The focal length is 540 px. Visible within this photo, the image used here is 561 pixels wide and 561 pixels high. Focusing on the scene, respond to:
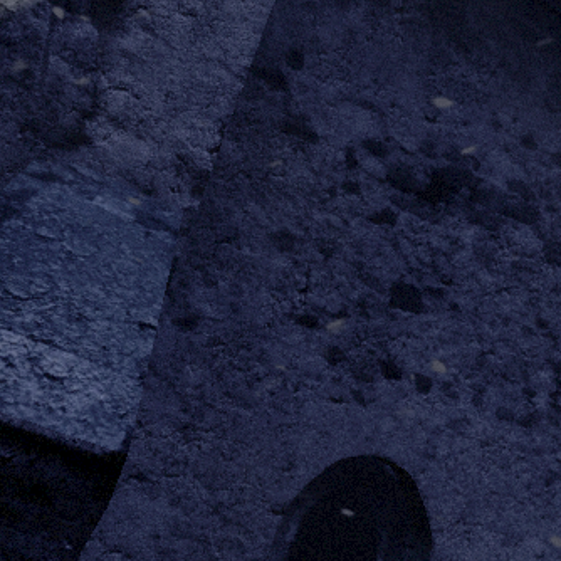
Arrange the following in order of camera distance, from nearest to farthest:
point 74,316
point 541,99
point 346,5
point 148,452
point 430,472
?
point 74,316 < point 148,452 < point 430,472 < point 346,5 < point 541,99

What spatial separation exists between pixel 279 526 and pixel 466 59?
121 inches

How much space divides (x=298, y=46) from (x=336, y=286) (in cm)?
139

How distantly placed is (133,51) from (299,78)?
105 cm

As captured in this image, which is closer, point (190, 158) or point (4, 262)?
point (4, 262)

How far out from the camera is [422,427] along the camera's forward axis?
330cm

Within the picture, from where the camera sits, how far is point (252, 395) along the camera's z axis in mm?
2963

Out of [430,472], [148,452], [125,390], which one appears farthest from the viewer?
[430,472]

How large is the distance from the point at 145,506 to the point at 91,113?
77.9 inches

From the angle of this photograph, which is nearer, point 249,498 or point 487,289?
point 249,498

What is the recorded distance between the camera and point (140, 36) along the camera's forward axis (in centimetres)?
270

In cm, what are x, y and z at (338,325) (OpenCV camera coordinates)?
(32, 28, 321)

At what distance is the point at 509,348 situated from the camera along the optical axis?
359 cm

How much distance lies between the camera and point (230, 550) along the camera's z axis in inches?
109

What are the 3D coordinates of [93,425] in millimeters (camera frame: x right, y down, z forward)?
(-444, 343, 1186)

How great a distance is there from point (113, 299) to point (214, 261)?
4.44ft

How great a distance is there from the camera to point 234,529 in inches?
110

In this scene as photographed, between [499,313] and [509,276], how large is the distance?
242 mm

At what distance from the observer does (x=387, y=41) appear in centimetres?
361

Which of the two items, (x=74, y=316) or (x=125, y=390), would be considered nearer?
(x=125, y=390)

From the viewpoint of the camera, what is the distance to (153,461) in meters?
2.71

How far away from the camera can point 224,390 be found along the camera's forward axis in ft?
9.55

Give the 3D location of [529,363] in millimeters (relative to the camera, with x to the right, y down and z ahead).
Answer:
(1526, 556, 3624)
